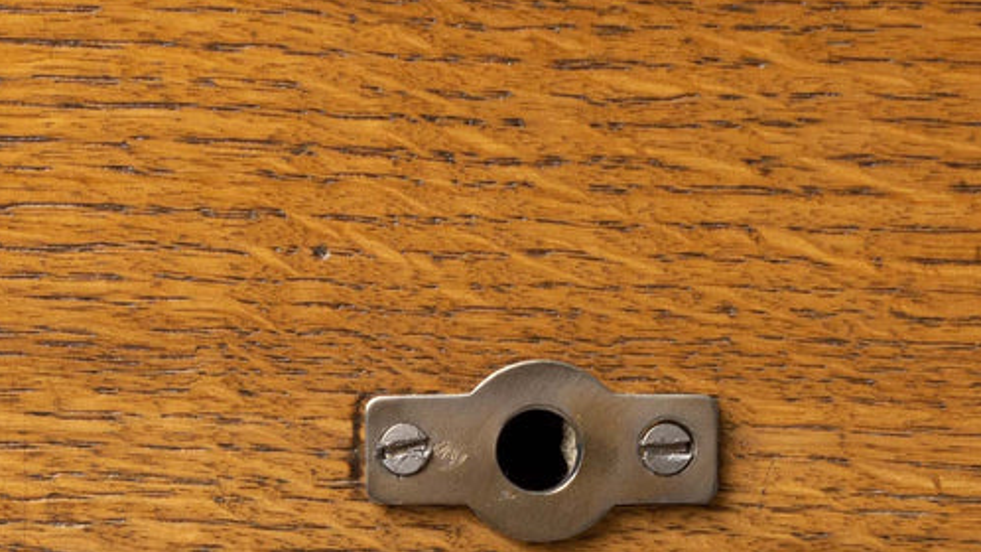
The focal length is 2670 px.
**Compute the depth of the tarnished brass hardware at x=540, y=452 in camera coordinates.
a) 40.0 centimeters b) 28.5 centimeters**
b)

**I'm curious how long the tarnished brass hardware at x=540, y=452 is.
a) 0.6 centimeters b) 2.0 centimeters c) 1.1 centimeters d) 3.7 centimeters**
d)

